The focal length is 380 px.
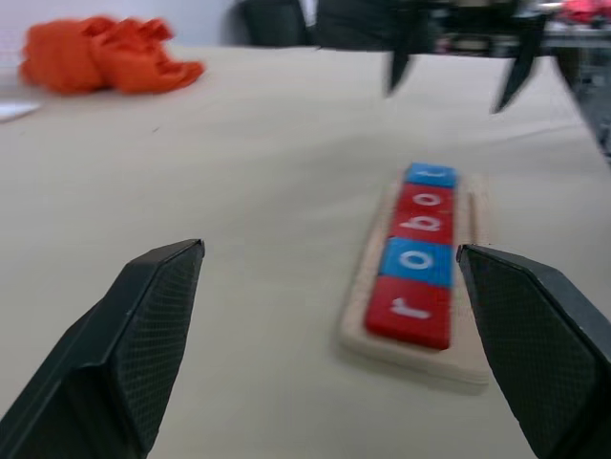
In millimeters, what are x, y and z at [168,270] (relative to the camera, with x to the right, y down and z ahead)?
(-28, 8, 76)

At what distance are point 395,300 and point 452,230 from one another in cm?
6.4

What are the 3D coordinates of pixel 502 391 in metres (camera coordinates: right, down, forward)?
(0.043, 0.035, 0.081)

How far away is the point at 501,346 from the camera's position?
82 mm

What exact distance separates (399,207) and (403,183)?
1.26 inches

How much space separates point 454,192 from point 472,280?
0.144 m

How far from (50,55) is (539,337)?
1.768 feet

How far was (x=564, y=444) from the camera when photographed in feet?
0.204

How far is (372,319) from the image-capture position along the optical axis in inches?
5.64

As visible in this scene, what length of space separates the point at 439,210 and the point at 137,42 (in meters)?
0.403

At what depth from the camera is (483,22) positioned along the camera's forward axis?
0.827ft

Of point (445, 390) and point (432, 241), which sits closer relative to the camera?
point (445, 390)

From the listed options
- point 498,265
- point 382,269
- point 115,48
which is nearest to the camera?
point 498,265

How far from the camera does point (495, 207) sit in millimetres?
225

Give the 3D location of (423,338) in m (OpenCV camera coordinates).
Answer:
(0.044, 0.039, 0.137)

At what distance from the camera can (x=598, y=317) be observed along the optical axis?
64mm

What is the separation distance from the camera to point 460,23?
25.7 cm

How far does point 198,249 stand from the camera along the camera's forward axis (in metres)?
0.096

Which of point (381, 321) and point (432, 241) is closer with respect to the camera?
point (381, 321)

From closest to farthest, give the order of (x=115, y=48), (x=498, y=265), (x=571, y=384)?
(x=571, y=384), (x=498, y=265), (x=115, y=48)

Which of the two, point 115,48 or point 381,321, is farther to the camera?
point 115,48

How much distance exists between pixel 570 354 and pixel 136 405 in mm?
73

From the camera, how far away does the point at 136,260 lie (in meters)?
0.078
